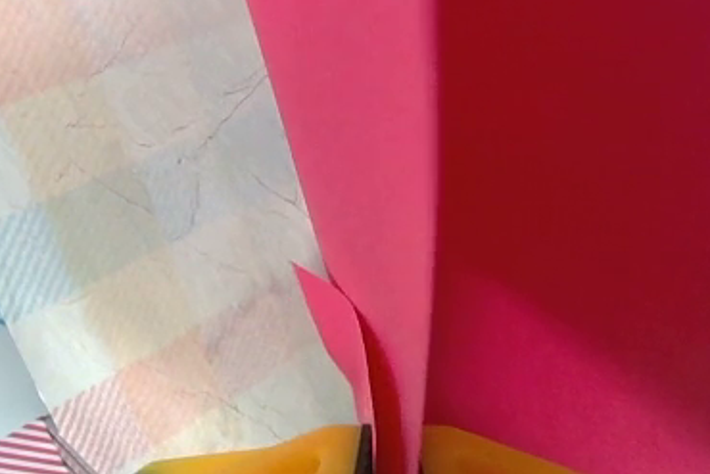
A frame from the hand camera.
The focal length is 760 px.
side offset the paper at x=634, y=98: right by 25 millimeters
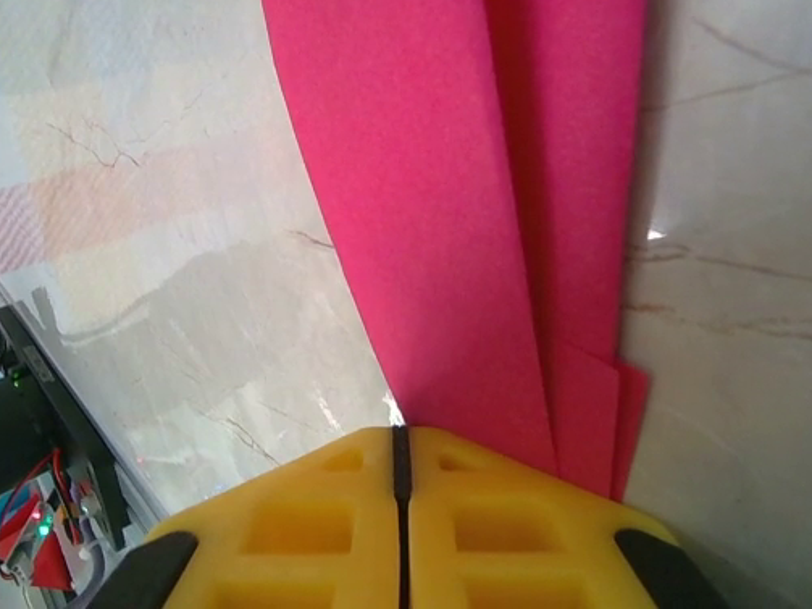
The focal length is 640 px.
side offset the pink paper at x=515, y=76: right by 10 millimeters
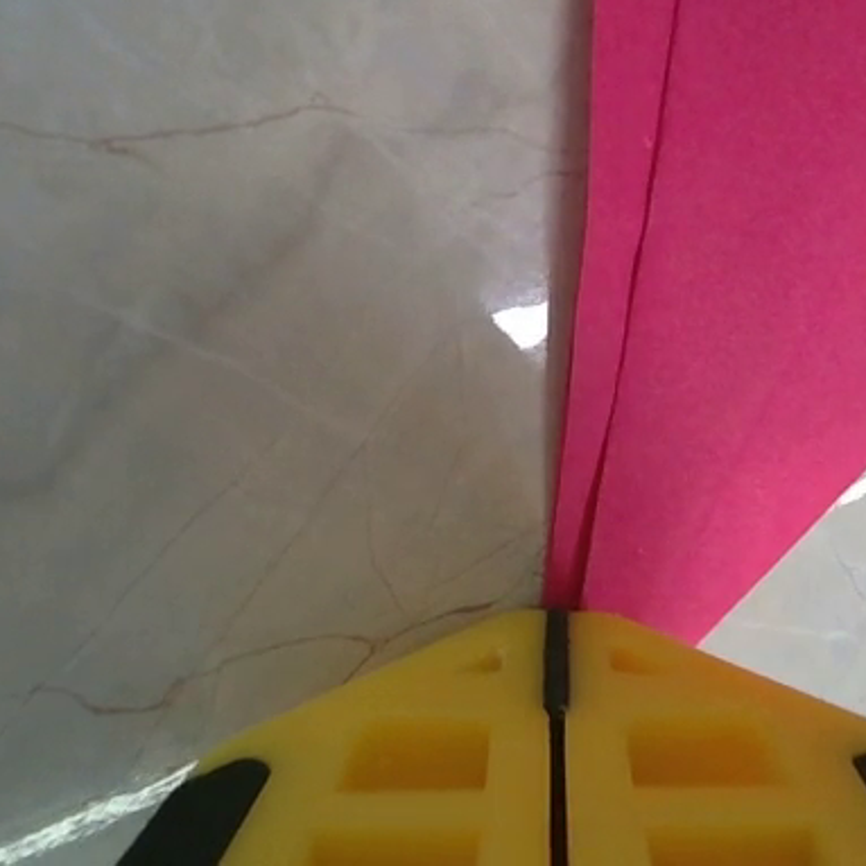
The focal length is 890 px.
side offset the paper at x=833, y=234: right by 27 millimeters
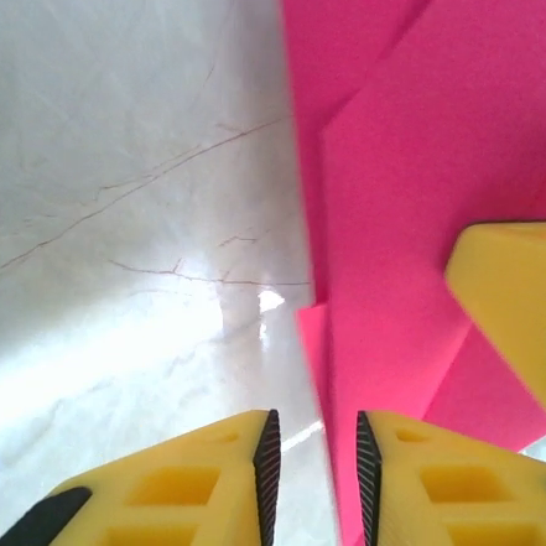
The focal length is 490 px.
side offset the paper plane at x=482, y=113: right by 38 millimeters
